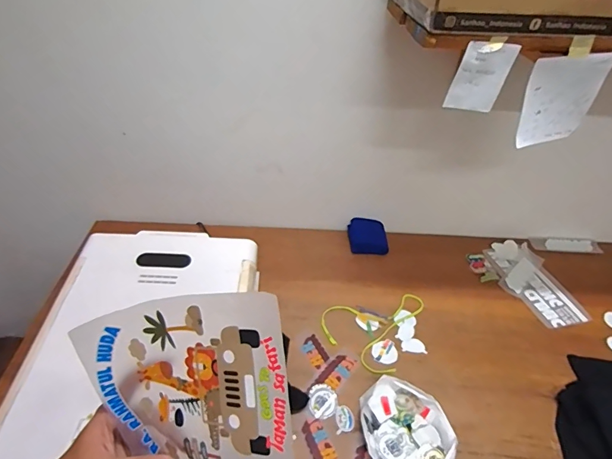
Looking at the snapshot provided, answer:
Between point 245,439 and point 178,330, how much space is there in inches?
4.16

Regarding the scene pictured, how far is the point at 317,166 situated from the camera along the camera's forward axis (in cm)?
119.3

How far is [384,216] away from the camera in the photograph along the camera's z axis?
1.258m

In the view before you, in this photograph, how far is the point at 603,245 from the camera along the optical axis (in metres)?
1.330

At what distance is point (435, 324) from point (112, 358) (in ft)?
2.802

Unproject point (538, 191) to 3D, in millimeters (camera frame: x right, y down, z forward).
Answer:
(657, -109, 1202)

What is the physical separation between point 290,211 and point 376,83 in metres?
0.450

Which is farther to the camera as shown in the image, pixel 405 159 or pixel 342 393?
pixel 405 159

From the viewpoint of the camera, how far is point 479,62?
0.645 m

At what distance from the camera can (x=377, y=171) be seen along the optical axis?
1.190 meters

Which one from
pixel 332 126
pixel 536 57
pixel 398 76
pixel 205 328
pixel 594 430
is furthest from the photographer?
pixel 332 126

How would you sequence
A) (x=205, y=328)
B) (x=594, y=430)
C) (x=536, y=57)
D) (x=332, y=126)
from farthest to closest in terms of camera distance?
(x=332, y=126)
(x=594, y=430)
(x=536, y=57)
(x=205, y=328)

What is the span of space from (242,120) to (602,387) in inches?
41.47

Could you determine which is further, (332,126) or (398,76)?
(332,126)

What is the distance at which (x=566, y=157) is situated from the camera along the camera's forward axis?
113.1 centimetres

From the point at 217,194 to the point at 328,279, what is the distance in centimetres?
43.6

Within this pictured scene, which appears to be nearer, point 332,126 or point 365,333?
point 365,333

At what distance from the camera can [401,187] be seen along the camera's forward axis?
1208 millimetres

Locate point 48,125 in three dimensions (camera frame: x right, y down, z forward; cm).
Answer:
(-78.6, -31.7, 114.4)

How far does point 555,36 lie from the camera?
2.048 feet

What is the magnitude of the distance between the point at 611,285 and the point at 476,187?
0.464 metres

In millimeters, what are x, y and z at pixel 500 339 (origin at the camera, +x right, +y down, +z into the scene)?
(471, 269, 1022)

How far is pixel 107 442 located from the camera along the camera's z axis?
1.185ft
